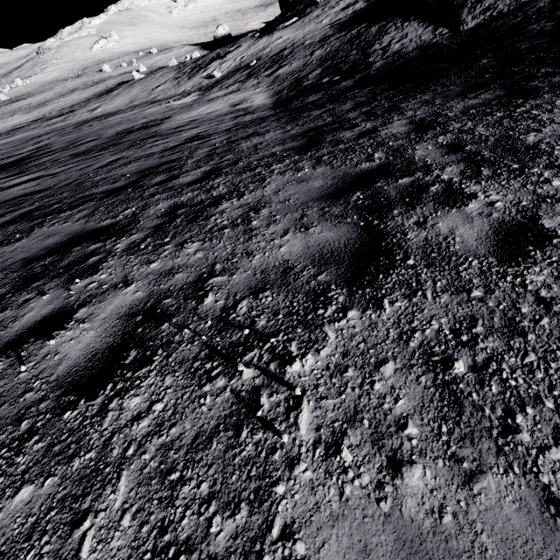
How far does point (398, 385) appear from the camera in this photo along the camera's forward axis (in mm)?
1502

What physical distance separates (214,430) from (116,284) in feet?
6.74

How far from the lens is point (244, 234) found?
318cm

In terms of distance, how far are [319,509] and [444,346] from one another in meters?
1.07

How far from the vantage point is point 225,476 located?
4.36ft

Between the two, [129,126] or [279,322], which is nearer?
[279,322]

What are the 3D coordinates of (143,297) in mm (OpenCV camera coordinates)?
(-1271, 159, 2615)

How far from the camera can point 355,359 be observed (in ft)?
5.50

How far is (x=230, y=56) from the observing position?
105 ft

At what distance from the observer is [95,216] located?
4789 mm

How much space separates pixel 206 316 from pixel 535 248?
2547 millimetres

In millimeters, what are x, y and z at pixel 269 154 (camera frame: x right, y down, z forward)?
(-228, -2619, 5840)

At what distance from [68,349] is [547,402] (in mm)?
3086

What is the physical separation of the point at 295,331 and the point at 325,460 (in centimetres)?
81

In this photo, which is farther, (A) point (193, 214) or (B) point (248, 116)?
(B) point (248, 116)

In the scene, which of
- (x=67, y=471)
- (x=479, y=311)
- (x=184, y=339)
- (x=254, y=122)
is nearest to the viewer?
(x=67, y=471)

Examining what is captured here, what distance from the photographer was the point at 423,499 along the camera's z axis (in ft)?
3.70

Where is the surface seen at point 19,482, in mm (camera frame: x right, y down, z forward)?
(-1394, 1084, 1499)

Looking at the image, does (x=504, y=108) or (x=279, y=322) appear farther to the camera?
(x=504, y=108)

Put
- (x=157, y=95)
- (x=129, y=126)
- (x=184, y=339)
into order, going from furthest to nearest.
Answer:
(x=157, y=95) > (x=129, y=126) > (x=184, y=339)

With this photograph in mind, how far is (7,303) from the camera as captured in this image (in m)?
3.04

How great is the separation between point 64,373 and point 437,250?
3029mm

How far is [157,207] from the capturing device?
14.7ft
